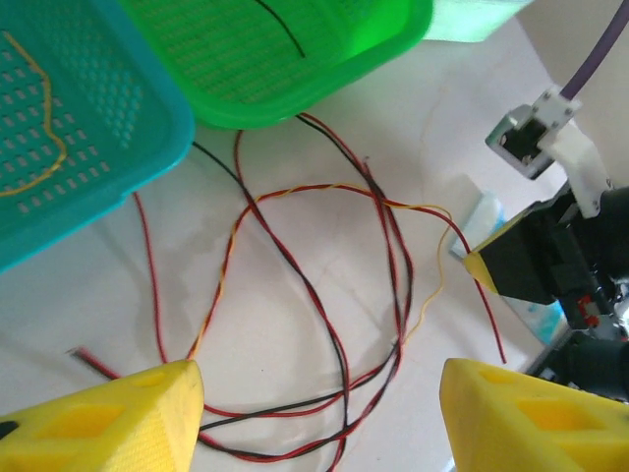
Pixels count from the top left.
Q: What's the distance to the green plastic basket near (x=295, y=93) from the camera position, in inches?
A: Approx. 10.9 in.
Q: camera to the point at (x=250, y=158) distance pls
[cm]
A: Approx. 35.5 cm.
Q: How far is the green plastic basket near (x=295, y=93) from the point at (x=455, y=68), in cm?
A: Approx. 29.7 cm.
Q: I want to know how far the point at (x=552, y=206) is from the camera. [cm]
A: Approx. 24.0 cm.
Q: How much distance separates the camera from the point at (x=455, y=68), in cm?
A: Approx. 47.9 cm.
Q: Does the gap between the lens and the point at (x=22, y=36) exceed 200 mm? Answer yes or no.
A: Yes.
